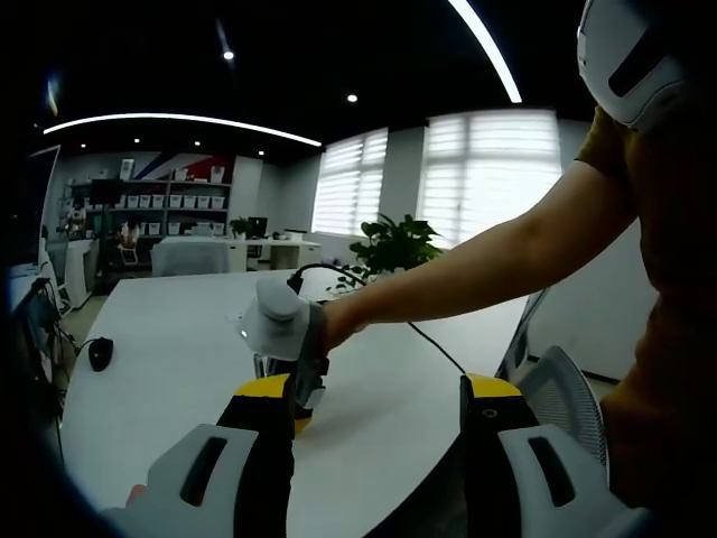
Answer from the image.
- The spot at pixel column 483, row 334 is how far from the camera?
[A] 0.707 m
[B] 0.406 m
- A
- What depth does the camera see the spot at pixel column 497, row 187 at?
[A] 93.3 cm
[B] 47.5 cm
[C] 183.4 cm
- C
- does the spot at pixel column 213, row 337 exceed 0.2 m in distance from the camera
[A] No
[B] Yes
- B
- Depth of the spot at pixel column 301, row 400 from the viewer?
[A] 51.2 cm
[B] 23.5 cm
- B
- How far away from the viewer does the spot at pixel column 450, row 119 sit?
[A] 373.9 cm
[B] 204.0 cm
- B
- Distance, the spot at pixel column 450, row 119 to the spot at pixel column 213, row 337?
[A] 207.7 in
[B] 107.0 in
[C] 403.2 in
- B
